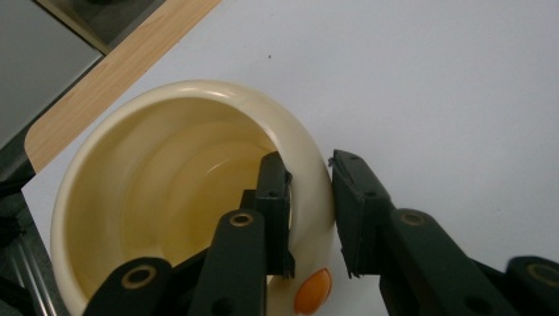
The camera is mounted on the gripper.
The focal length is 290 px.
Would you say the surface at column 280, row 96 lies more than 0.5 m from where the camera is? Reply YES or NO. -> NO
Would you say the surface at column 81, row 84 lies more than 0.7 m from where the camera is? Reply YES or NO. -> NO
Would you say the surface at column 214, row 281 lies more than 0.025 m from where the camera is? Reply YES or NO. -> YES
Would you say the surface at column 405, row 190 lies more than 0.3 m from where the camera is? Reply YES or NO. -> NO
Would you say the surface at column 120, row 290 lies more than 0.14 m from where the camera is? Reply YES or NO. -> NO
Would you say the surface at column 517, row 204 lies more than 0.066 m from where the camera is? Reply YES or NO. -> YES
